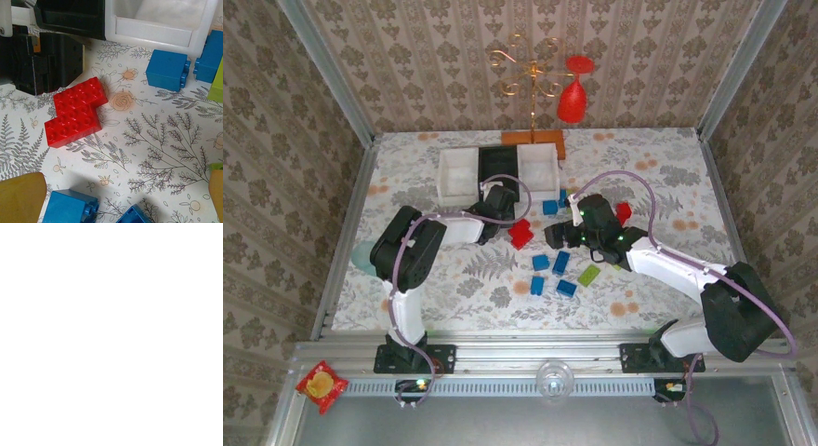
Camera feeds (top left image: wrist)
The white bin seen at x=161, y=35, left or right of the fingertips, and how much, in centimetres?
right by 4.2
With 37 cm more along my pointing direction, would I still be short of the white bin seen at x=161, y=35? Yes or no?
No.
